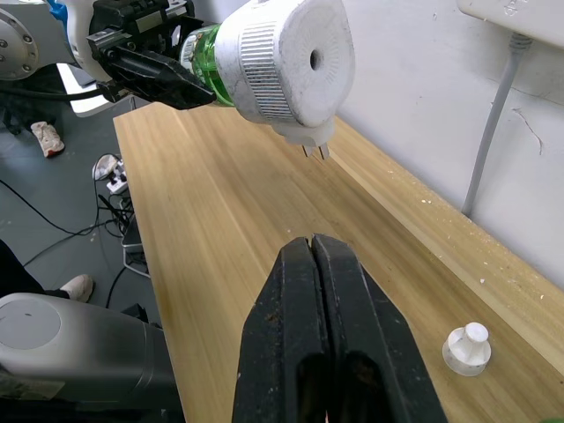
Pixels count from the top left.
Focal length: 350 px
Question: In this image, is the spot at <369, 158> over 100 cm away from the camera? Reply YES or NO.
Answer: NO.

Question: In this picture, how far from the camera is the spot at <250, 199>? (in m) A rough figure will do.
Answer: Around 0.39 m.

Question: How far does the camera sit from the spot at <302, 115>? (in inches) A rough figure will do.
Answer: Somewhere near 6 in.

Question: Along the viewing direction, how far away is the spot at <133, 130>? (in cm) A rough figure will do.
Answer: Estimated at 56 cm.

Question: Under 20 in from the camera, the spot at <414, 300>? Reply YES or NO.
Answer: YES.

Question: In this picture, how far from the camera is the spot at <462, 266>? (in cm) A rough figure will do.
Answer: Around 29 cm.

